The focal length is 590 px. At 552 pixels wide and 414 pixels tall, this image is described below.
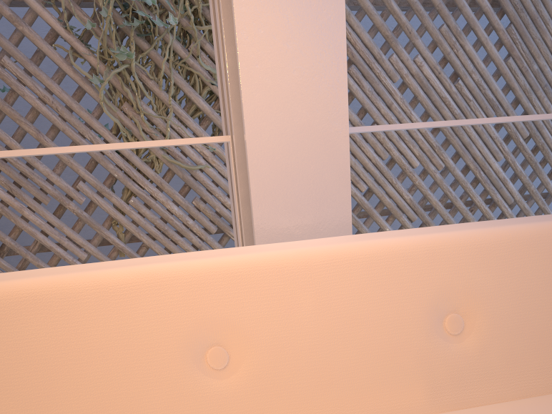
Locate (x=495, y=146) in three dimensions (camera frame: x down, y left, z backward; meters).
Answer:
(-0.24, -0.98, -2.96)

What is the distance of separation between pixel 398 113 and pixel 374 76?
0.17 metres

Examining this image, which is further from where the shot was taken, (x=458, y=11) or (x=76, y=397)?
(x=458, y=11)

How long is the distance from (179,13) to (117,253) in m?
0.83

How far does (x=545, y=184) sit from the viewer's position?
3083 millimetres

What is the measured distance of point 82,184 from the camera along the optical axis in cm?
233

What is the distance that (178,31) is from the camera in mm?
2500

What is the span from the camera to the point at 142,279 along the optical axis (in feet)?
1.63

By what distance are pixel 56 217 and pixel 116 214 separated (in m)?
0.22

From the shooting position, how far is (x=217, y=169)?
2510mm

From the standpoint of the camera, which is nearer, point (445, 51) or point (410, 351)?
point (410, 351)

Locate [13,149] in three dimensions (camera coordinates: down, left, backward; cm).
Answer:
(-18, 90, -226)

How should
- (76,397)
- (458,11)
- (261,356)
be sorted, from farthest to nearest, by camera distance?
(458,11)
(261,356)
(76,397)

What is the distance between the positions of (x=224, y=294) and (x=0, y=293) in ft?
0.58

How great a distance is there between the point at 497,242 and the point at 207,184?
1972 millimetres

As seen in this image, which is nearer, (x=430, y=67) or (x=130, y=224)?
(x=130, y=224)

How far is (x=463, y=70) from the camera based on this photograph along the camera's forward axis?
2894 mm

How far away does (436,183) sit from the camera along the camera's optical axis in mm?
2884

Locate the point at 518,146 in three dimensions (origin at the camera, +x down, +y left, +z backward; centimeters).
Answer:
(-25, -111, -303)

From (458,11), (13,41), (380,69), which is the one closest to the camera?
(13,41)

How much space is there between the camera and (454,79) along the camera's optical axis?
2949 millimetres

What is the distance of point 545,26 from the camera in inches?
120

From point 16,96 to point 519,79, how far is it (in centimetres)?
207
